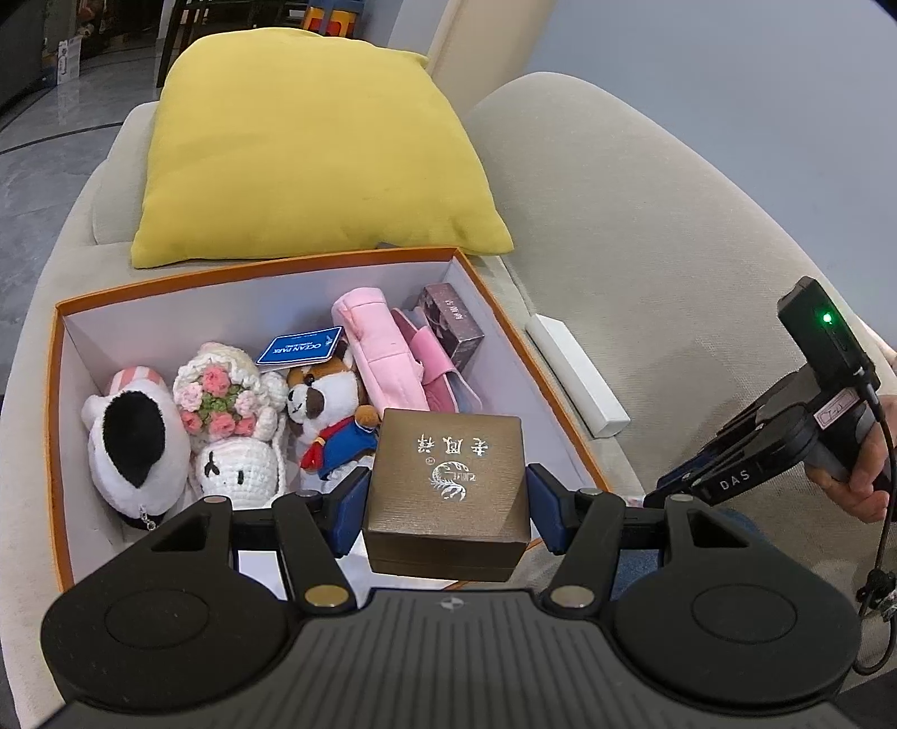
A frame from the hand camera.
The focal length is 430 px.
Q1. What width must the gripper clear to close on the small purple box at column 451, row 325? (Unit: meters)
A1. 0.030 m

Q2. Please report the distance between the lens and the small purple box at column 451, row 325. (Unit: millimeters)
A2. 297 mm

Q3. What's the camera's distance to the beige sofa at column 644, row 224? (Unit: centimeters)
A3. 41.6 cm

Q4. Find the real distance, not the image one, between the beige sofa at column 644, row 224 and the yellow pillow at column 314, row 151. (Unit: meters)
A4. 0.359 m

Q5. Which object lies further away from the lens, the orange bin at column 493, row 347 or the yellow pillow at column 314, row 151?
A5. The yellow pillow

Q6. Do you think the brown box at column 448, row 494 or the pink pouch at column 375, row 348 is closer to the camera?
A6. The brown box

